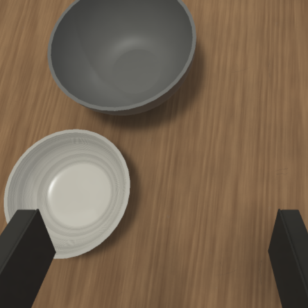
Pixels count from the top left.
Query: what is distance of point <220, 254> to the camera
(a) 0.240 meters
(b) 0.111 meters
Result: (a) 0.240 meters
Query: what is distance of the bowl at <71, 188> to the camera
(a) 0.282 meters
(b) 0.473 meters
(c) 0.167 meters
(d) 0.796 meters
Result: (a) 0.282 meters
Query: what is distance of point <44, 188> to the camera
(a) 0.285 meters
(b) 0.182 meters
Result: (a) 0.285 meters
Query: what is distance of point <202, 59> to the camera
(a) 0.138 meters
(b) 0.294 meters
Result: (b) 0.294 meters
Query: what is distance of point <191, 158> to the camera
(a) 0.268 meters
(b) 0.469 meters
(c) 0.821 meters
Result: (a) 0.268 meters
Query: what is distance of point <3, 156> to the camera
(a) 0.311 meters
(b) 0.177 meters
Result: (a) 0.311 meters
